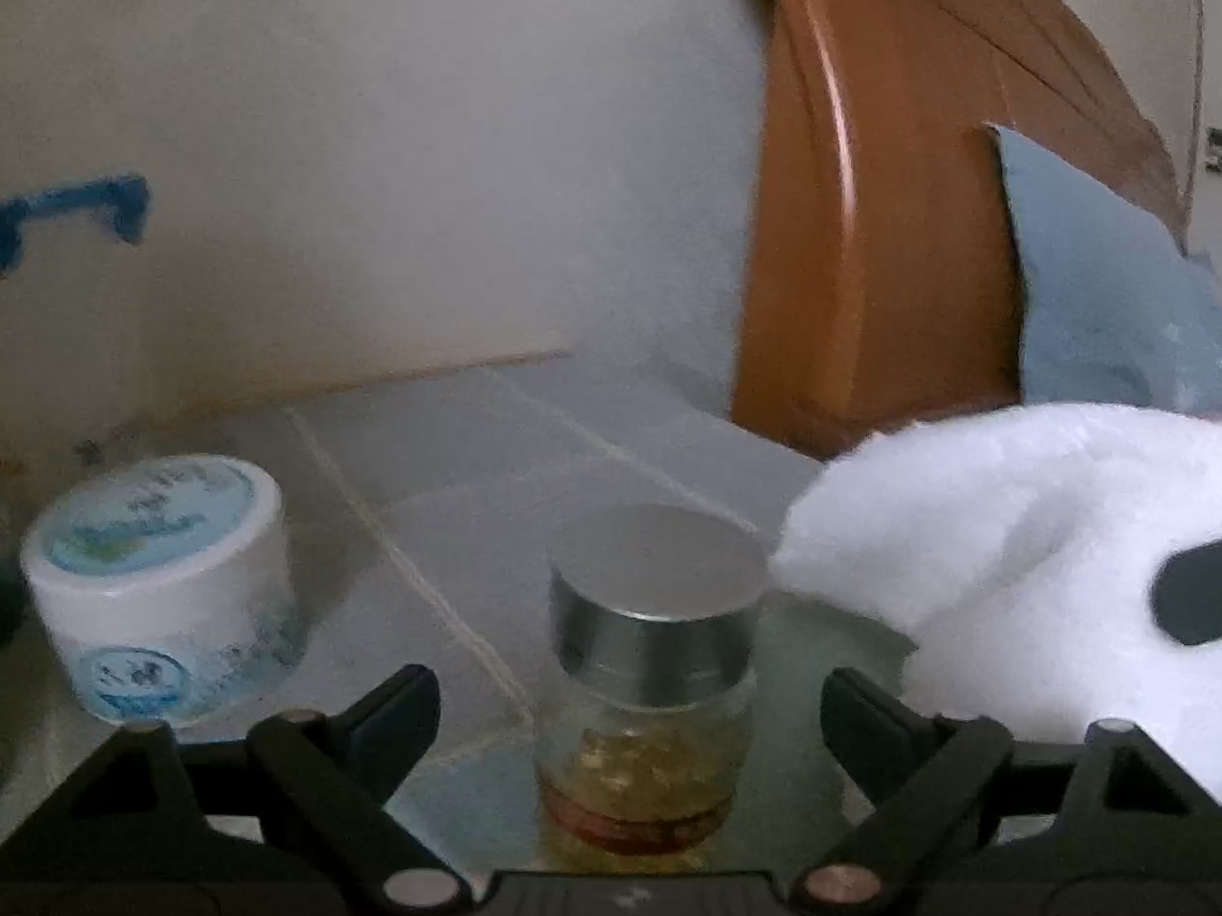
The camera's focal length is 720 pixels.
Is it false that the white round tub at (158, 581) is smaller than the silver metal lid in real life? yes
To get the white round tub at (158, 581) out of the picture by the longest sideways route, do I slide it left or right? right
If held right in front of the wrist camera, which would block more of the view, the silver metal lid or the white round tub at (158, 581)? the white round tub
